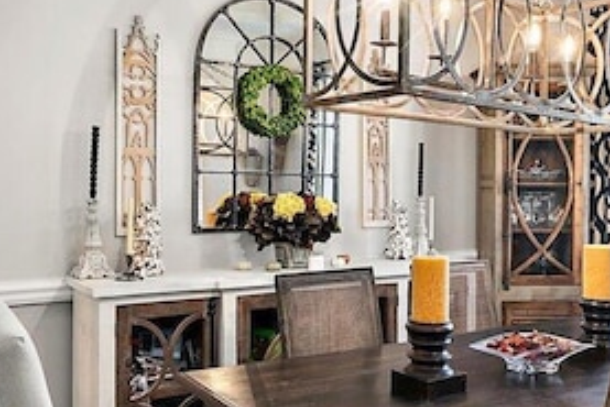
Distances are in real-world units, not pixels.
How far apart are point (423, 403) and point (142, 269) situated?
1619 mm

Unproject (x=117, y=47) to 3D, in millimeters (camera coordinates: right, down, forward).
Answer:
(-855, -716, 3296)

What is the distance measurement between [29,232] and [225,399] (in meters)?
1.51

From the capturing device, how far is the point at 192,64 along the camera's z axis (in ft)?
11.5

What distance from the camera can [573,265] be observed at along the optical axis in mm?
4177

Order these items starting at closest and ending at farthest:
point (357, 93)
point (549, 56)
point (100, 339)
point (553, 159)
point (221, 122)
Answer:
point (357, 93), point (549, 56), point (100, 339), point (221, 122), point (553, 159)

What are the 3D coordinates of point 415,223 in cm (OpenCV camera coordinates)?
(65, 12, 415)

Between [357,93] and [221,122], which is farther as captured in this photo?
[221,122]

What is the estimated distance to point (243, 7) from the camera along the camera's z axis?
3.62 metres

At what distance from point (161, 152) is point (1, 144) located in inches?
27.9

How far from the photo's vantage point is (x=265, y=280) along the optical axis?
3.24 meters

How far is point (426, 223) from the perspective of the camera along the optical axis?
165 inches

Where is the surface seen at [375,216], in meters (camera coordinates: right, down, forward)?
(0.41, 0.08, 4.07)

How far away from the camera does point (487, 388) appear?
2.13m

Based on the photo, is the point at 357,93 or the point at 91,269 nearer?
the point at 357,93

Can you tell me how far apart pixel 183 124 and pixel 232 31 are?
54 centimetres

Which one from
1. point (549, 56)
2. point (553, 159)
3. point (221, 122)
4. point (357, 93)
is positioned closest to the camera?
point (357, 93)

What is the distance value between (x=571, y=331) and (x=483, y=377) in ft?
2.73

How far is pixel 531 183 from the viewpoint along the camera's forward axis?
4.24 metres

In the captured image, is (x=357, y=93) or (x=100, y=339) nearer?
(x=357, y=93)

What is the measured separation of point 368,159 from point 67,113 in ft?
5.43

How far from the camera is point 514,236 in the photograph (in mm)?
4247

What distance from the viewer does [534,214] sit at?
4237 mm
